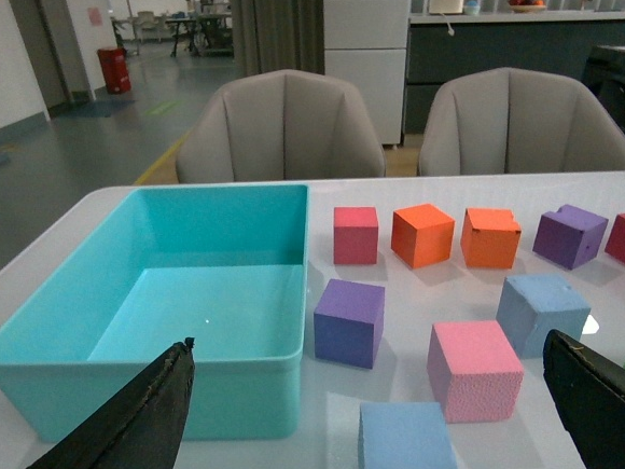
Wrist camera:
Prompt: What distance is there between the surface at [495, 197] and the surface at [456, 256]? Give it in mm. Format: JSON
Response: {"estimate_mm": 237}

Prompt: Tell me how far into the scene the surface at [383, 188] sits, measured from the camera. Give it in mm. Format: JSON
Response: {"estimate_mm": 833}

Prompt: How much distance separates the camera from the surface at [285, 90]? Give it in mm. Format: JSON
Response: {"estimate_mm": 1051}

